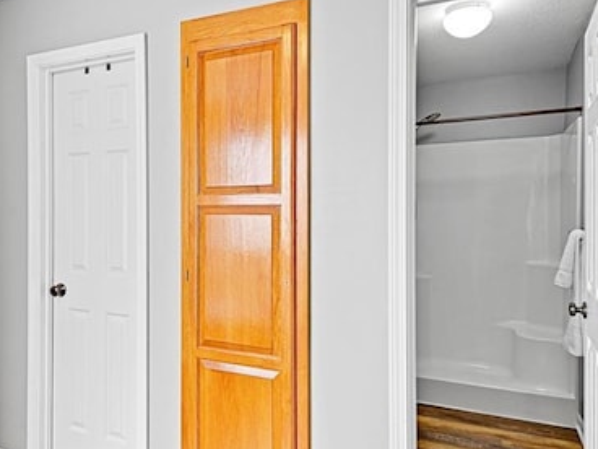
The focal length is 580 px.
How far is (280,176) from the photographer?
2.26m

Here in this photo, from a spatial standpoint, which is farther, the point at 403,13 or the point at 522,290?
the point at 522,290

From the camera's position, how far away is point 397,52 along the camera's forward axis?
6.82ft

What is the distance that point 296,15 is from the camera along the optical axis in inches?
87.7

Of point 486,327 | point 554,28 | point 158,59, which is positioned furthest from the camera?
point 486,327

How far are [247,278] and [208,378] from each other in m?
0.46

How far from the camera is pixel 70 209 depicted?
2.86 meters

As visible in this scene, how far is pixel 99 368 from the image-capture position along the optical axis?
2804mm

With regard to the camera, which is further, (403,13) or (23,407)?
(23,407)

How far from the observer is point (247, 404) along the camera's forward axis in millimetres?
2321

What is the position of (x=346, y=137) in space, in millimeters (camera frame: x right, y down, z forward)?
(168, -319, 2173)

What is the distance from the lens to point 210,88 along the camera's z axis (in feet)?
7.82

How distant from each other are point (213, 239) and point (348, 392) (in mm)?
798

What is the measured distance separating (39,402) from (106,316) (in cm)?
61

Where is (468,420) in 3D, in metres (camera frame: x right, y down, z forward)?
(1.13, 1.32, 4.10)

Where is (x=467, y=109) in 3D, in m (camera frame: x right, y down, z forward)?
(1.30, -0.90, 4.81)

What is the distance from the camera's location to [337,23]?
2.19m

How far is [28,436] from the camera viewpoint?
9.30ft

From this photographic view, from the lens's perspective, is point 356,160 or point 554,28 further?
point 554,28

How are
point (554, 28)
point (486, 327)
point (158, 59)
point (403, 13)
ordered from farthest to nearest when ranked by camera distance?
point (486, 327), point (554, 28), point (158, 59), point (403, 13)

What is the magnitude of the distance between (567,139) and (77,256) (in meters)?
3.21

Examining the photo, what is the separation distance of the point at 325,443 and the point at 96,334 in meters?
1.29

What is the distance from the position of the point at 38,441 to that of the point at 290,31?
2.35 m
